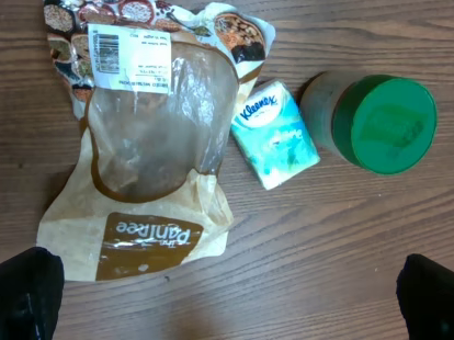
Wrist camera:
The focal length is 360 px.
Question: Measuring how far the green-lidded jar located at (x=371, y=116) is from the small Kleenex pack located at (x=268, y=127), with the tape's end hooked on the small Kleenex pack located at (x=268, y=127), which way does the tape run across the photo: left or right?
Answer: Right.

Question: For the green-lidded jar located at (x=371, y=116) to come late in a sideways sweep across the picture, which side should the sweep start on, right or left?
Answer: Left.

